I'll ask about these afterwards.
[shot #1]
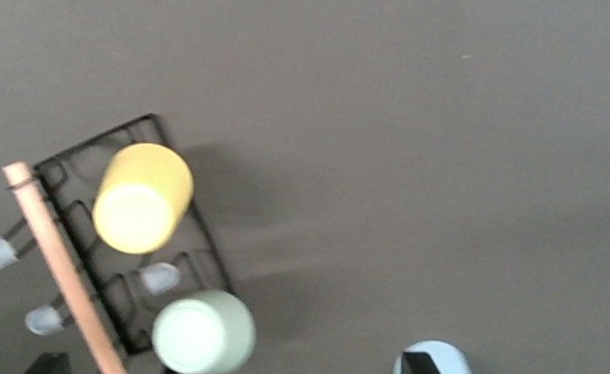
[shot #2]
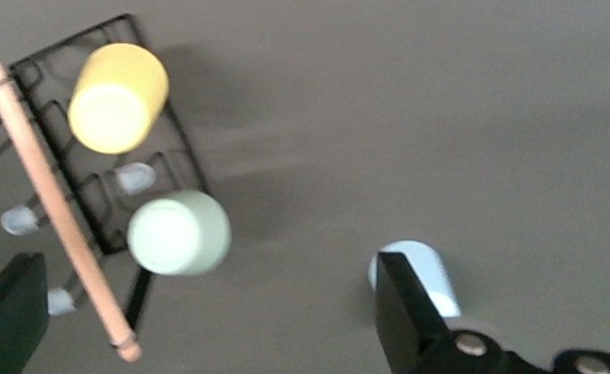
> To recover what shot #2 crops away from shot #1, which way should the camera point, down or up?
up
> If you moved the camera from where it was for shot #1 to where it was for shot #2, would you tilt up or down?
down
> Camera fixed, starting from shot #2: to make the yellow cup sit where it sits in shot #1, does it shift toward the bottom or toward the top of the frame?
toward the bottom
